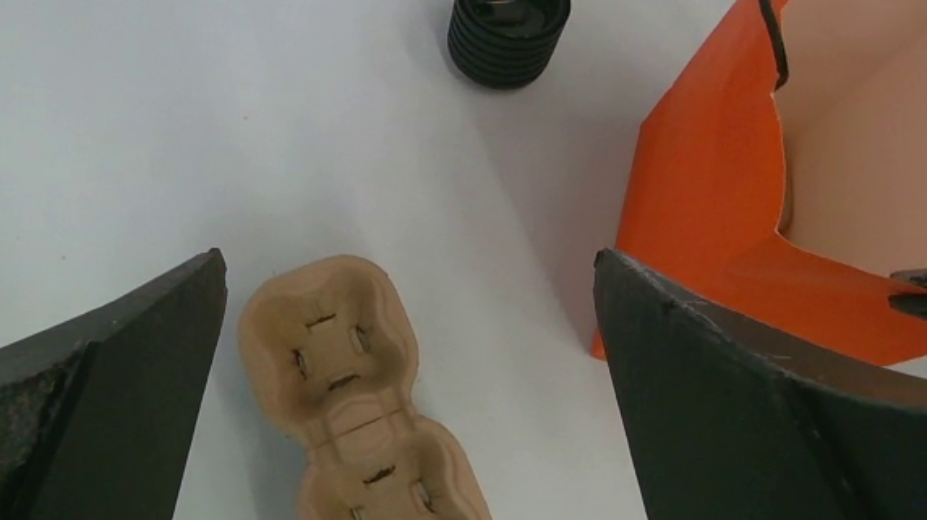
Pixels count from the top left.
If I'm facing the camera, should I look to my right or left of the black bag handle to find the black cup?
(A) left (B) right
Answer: (B) right
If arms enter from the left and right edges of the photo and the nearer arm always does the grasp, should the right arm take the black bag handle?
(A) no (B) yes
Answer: (B) yes
